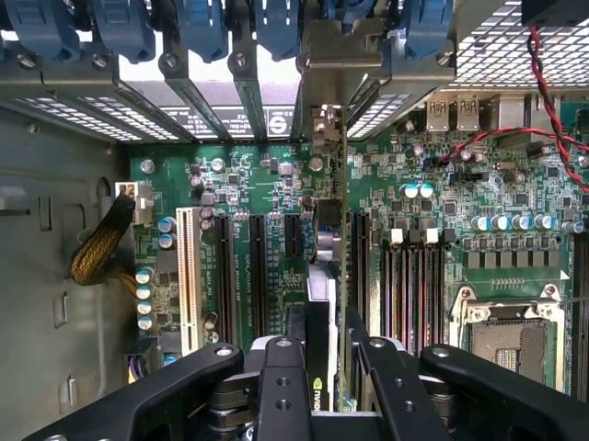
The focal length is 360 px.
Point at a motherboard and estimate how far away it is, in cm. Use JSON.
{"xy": [463, 257], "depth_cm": 22.5}
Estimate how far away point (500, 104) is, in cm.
19.2
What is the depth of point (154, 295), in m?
0.215
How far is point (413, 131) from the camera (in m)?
0.215
